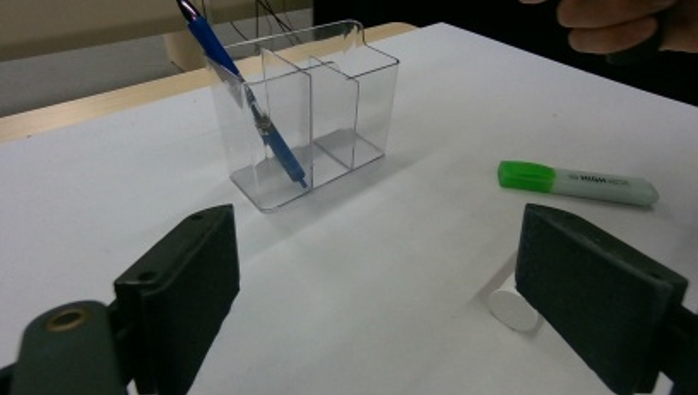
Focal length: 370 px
The white cylindrical stick at pixel x=510, y=303 lies at a distance from the white bench at pixel x=89, y=206 of about 0.290 m.
The range from the camera to the white bench at pixel x=89, y=206 is 0.267 m.
The depth of the white cylindrical stick at pixel x=510, y=303 is 0.204 m.
Between the surface at x=202, y=250 and the green-capped highlighter at pixel x=577, y=182, the lens is nearest to the surface at x=202, y=250.
In this image, the depth of the surface at x=38, y=50 is roughly 1.254 m.
